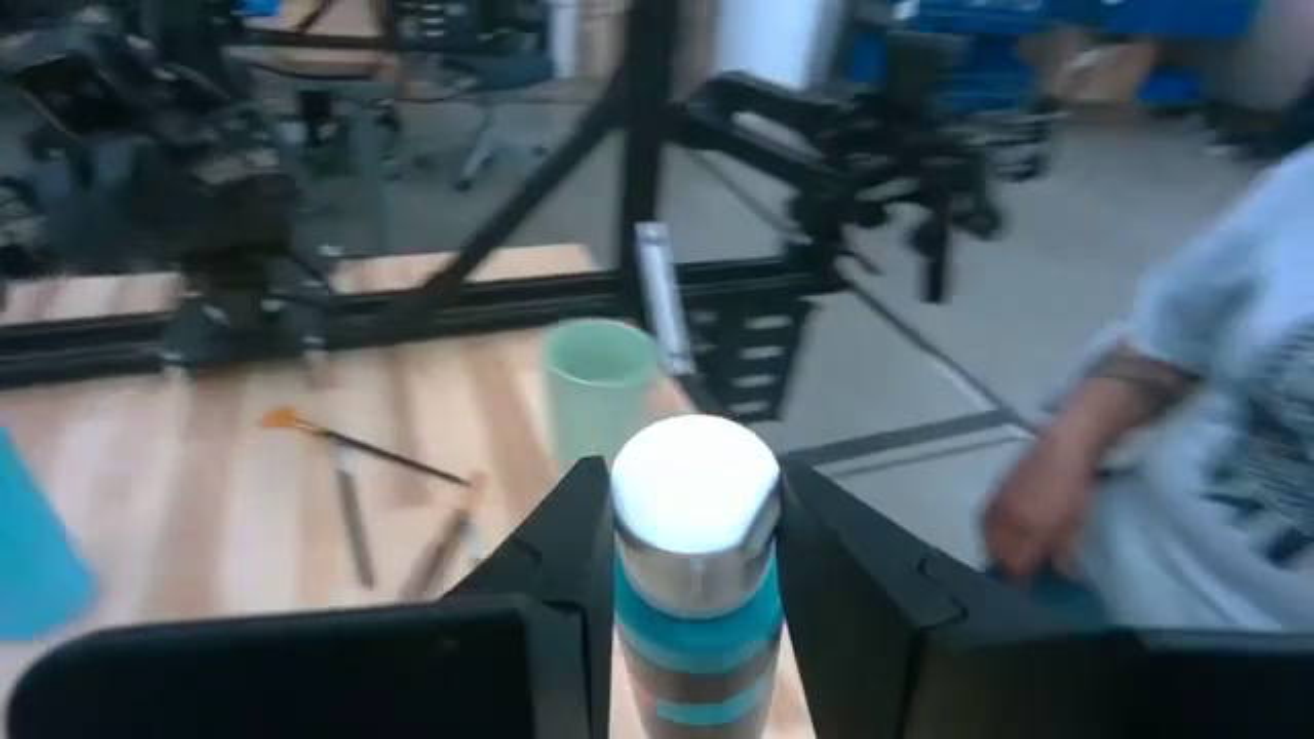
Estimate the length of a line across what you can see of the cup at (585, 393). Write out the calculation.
Actual size ~ 7.1 cm
Endpoints: (549, 397), (651, 387)
Size in pixels = sqrt((651 - 549)**2 + (397 - 387)**2) = 102 px
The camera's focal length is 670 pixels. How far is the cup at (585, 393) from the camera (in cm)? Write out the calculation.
Depth = focal length * actual size / size in pixels = 670 * 7.1 / 102 = 46.6 cm
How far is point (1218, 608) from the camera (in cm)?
57.3
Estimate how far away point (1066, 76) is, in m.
4.787
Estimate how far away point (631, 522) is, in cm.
9.8
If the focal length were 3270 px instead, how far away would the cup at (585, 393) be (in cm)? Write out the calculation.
Depth = focal length * actual size / size in pixels = 3270 * 7.1 / 102 = 227.6 cm
